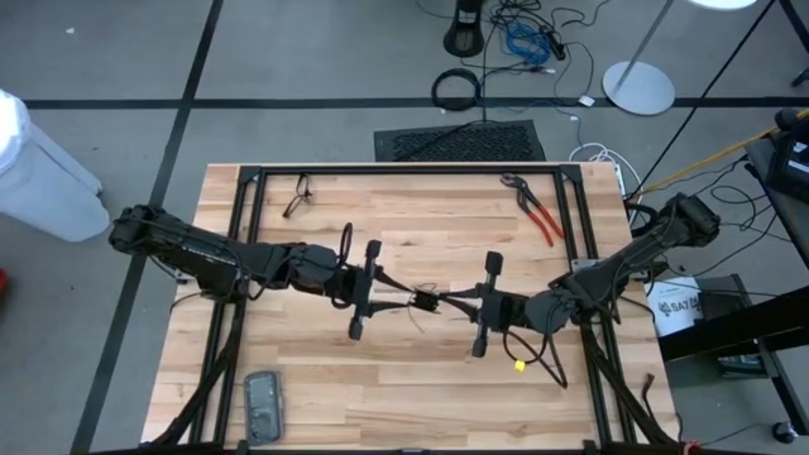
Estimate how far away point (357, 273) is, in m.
0.67
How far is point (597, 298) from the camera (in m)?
0.66
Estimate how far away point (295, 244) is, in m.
0.70
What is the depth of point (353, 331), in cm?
71.0
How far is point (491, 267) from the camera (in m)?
0.70
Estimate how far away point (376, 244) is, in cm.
72.2
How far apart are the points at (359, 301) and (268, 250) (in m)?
0.19
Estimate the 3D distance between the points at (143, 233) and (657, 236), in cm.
86.5
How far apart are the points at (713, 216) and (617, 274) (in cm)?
20.0
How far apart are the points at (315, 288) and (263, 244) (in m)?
0.12
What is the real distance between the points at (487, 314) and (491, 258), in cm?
10.4
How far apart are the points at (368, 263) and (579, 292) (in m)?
0.37
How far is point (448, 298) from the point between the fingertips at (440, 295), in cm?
1.9
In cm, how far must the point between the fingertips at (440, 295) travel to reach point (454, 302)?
3.2
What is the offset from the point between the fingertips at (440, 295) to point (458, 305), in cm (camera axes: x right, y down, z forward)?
3.0, 1.4, -2.3
